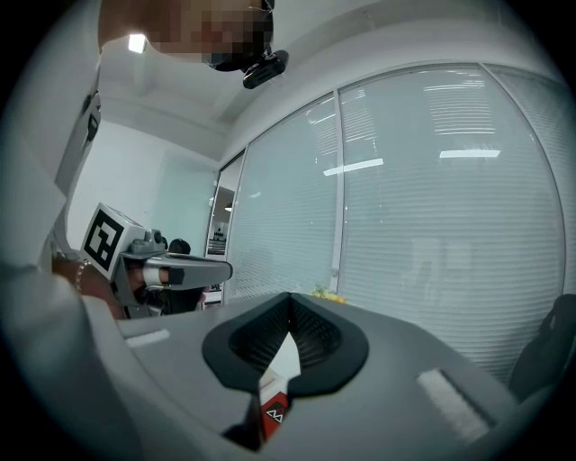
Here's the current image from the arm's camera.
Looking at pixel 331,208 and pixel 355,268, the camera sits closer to pixel 355,268.
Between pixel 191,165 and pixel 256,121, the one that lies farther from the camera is pixel 191,165.
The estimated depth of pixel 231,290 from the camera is 1115 mm.
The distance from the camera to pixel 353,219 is 552 mm.
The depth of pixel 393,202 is 450 mm.
